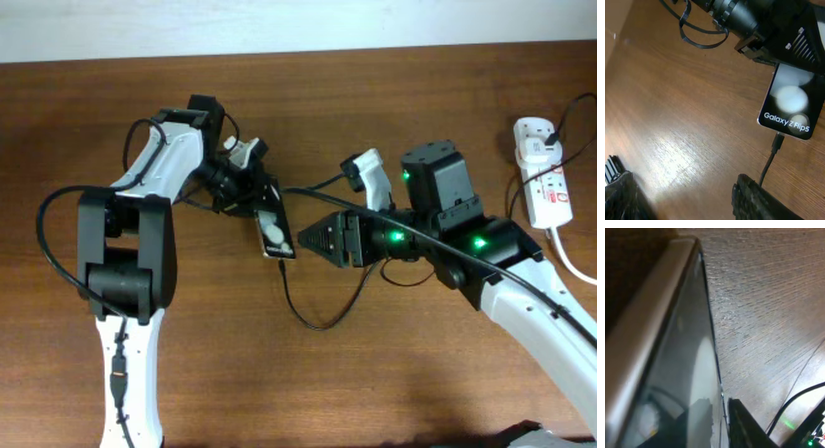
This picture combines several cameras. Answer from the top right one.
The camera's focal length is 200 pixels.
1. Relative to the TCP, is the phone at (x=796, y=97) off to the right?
Yes.
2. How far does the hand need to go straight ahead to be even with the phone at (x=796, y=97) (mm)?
Roughly 141 mm ahead of the tips.
